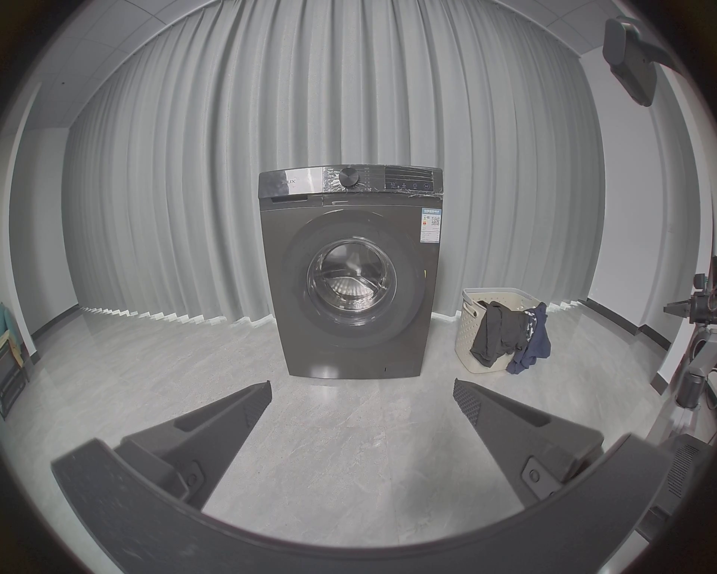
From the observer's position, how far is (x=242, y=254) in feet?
3.67

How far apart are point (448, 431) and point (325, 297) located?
66.0 centimetres

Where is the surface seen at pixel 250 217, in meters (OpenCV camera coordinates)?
(-0.678, -0.432, 1.086)

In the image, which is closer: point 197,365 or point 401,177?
point 401,177

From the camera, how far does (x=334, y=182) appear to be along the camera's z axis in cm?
53.3

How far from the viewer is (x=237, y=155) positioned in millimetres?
916

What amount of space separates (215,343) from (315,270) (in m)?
0.94

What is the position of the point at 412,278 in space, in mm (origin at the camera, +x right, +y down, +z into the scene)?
(170, -25, 602)

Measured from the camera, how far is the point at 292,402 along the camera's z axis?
0.69 metres

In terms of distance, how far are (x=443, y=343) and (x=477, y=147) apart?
4.100 ft

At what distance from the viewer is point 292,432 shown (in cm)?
56.8

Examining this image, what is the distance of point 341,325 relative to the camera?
688mm

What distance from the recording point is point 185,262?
1.12 meters

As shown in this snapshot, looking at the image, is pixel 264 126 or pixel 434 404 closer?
pixel 434 404

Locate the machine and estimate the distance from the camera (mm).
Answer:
(351, 269), 656 mm

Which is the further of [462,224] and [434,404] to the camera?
[462,224]

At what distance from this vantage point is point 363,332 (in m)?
0.68

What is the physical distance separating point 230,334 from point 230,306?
0.20 meters
